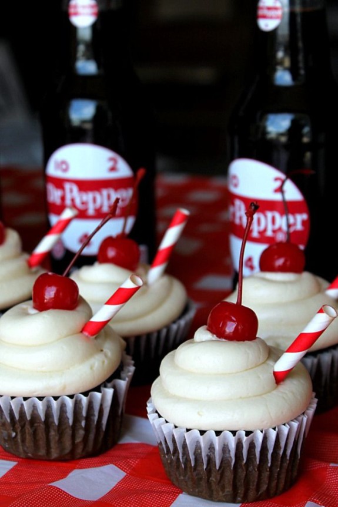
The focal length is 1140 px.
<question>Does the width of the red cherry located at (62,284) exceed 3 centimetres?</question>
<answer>no</answer>
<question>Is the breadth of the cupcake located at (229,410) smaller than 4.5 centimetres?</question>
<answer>no</answer>
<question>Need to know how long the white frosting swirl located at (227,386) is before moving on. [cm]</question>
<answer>6.2</answer>
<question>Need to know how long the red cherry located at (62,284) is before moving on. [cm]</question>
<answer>5.9</answer>
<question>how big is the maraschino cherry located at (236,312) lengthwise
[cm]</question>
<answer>5.6</answer>
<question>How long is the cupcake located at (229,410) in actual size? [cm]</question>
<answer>11.9</answer>
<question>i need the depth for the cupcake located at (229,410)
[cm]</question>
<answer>44.3</answer>
